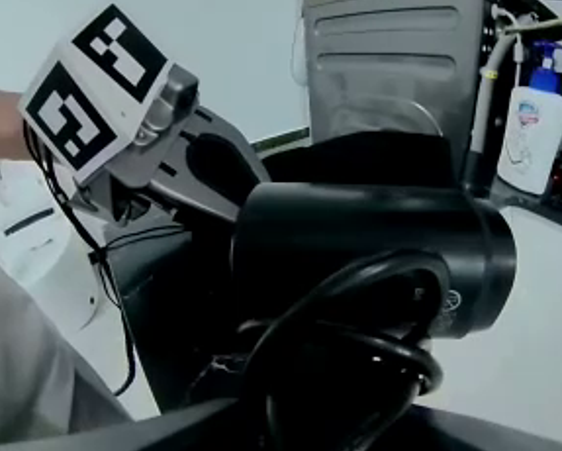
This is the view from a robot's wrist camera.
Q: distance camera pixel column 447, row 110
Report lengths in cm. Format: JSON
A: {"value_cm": 53.0}
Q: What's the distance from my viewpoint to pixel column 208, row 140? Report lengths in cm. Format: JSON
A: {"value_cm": 23.0}
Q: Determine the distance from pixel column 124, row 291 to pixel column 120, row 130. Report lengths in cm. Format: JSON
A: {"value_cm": 12.9}
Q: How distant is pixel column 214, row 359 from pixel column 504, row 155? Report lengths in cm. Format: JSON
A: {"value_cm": 38.7}
